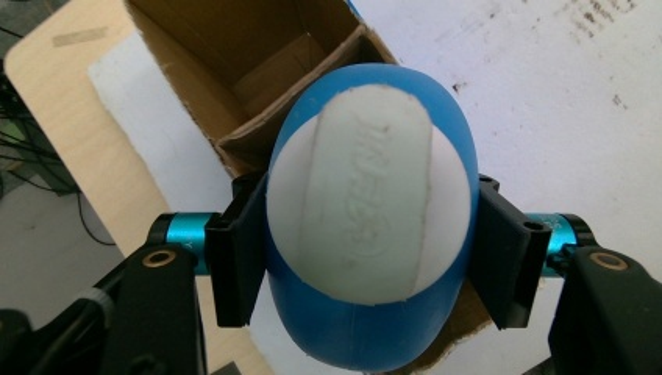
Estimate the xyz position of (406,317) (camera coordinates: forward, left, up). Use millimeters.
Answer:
(85, -19, -33)

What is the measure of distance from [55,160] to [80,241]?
25.2 centimetres

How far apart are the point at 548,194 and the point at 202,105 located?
0.996 feet

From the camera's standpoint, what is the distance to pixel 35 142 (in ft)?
3.280

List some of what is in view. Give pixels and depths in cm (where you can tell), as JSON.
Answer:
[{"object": "box", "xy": [234, 63], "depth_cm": 30.4}, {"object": "bottle", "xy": [372, 227]}]

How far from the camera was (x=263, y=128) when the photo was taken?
0.168 m

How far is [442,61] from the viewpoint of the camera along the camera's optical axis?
0.319 meters

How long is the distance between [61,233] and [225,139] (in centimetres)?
116.0

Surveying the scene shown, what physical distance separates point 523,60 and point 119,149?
1.360ft

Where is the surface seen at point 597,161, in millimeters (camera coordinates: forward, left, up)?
(306, -245, 22)

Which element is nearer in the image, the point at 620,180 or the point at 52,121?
the point at 620,180

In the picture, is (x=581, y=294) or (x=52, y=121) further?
(x=52, y=121)

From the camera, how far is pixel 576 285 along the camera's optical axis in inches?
2.57

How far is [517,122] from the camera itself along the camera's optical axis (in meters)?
0.313

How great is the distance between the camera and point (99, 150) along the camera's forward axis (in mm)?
360

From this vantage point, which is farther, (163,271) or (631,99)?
(631,99)

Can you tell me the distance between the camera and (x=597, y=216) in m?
0.306

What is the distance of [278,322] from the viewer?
331 mm
